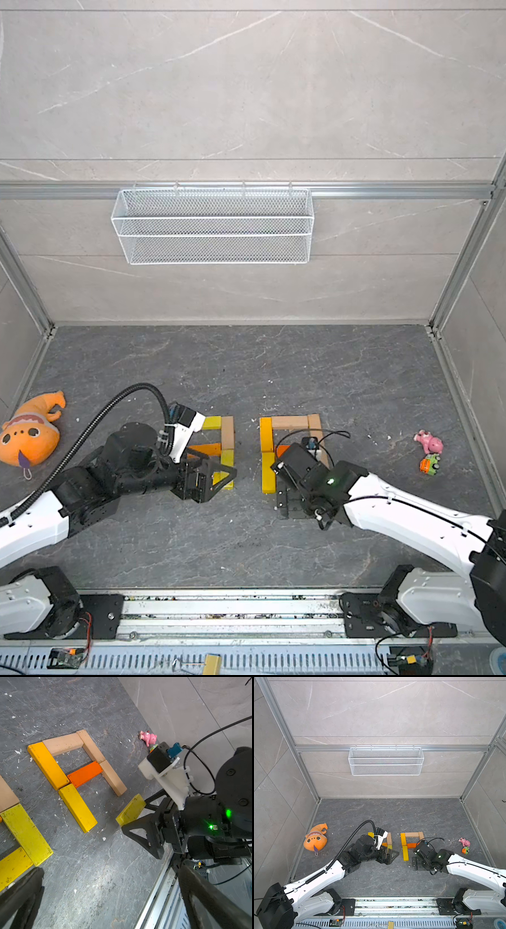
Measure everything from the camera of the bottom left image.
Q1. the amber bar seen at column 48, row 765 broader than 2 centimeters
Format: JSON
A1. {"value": true}

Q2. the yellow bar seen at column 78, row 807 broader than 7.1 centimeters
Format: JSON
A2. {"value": false}

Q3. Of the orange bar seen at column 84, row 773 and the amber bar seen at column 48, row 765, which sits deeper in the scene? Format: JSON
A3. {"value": "orange bar"}

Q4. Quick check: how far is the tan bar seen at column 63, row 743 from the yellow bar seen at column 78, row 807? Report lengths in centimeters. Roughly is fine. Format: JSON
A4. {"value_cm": 14}

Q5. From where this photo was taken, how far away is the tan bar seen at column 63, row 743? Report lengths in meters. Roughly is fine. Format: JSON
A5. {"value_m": 0.30}

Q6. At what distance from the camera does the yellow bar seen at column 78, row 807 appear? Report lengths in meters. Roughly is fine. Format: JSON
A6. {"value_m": 0.27}

